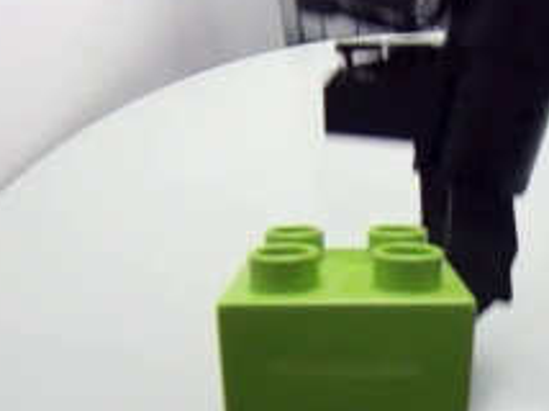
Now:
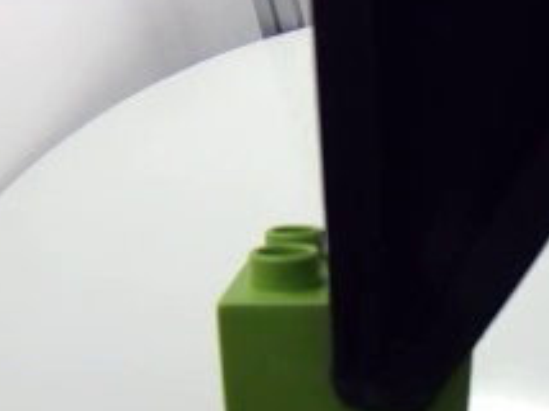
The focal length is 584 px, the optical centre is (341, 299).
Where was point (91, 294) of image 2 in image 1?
[109, 277]
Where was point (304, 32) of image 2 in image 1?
[326, 42]
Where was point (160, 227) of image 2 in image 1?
[178, 220]
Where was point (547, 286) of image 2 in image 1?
[538, 304]
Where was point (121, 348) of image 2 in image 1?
[138, 330]
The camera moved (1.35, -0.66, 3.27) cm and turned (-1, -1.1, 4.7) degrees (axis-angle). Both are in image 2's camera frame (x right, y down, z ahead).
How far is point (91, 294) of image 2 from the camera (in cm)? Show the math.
In image 1: (109, 277)
Lens distortion: too large to triangulate
Depth ≈ 45.8 cm
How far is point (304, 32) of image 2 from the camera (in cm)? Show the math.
In image 1: (326, 42)
Lens distortion: too large to triangulate
Depth ≈ 83.8 cm
